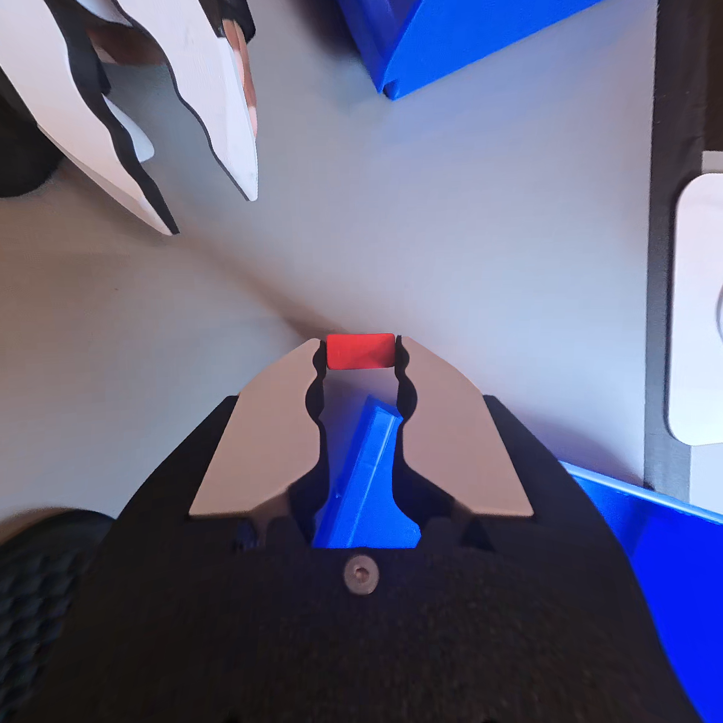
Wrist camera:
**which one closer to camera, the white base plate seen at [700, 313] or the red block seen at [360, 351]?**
the red block

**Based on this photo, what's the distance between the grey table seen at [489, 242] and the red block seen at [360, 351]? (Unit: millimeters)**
169 mm

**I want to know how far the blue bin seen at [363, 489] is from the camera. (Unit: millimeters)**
184 mm

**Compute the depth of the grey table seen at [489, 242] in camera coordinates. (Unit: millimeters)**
233 mm

